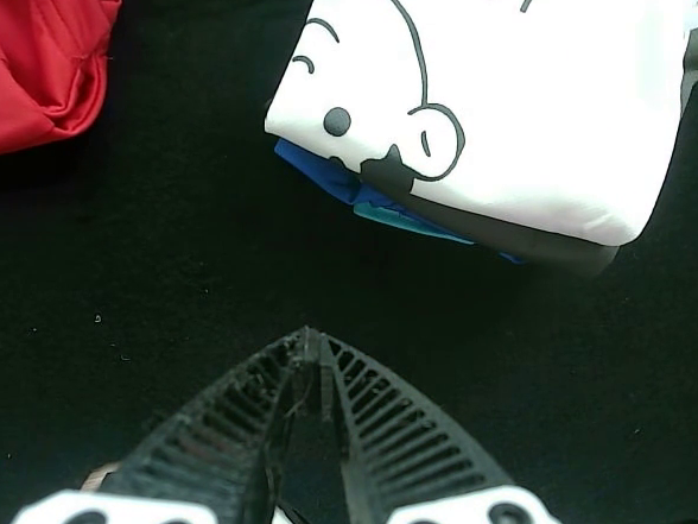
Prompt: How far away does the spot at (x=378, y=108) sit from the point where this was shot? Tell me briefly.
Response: The depth at the spot at (x=378, y=108) is 20.0 cm.

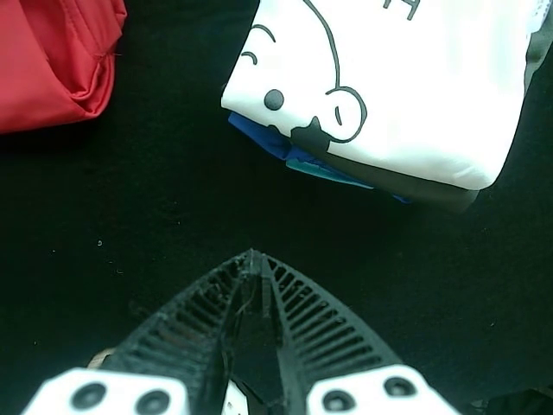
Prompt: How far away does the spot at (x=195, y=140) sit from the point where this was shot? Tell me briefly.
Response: The depth at the spot at (x=195, y=140) is 26.3 cm.

